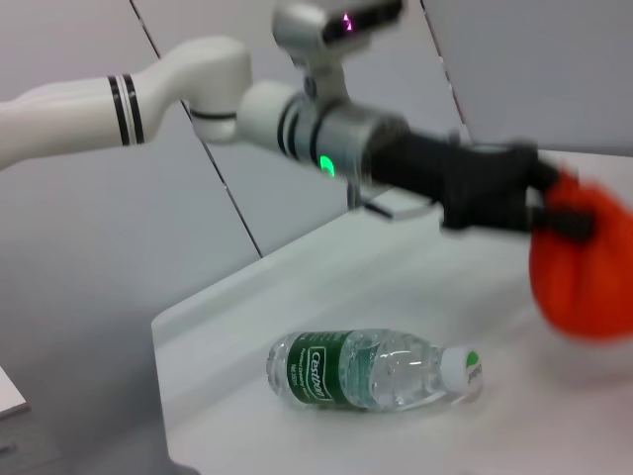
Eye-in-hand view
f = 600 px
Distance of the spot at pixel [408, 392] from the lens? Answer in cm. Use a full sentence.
Relative to the camera, the spot at pixel [408, 392] sits at a depth of 44.2 cm.
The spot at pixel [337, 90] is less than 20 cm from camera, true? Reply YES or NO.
NO
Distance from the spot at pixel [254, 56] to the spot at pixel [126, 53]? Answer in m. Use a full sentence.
The 3D distance between the spot at pixel [126, 53] and the spot at pixel [254, 56] comes to 0.172 m.
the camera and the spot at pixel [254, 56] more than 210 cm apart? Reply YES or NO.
NO
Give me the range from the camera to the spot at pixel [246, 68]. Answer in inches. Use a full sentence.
The z-distance from the camera to the spot at pixel [246, 68] is 20.1 in.
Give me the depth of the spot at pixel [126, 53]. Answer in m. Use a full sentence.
The z-distance from the camera to the spot at pixel [126, 53] is 0.790 m.
